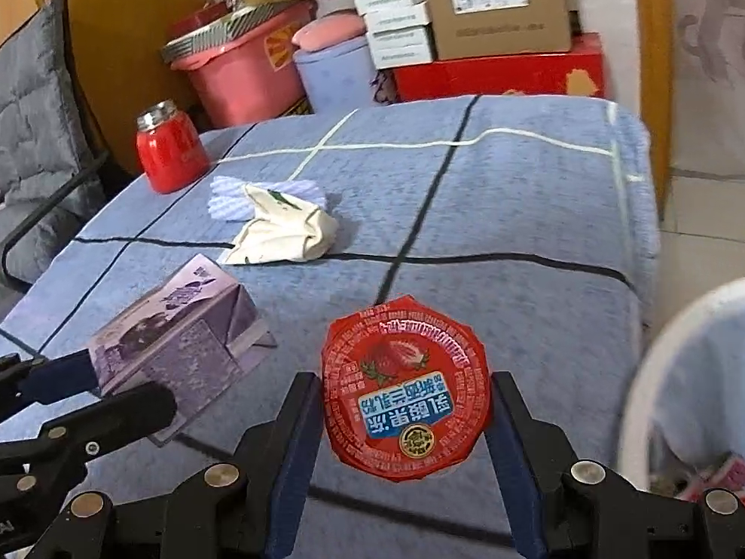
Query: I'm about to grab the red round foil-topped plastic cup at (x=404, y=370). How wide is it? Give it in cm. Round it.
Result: 4 cm
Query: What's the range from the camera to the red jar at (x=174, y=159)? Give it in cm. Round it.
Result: 51 cm
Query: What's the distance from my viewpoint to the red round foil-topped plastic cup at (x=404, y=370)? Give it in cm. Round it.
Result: 12 cm
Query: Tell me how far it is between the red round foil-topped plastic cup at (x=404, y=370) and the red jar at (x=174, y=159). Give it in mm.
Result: 501 mm
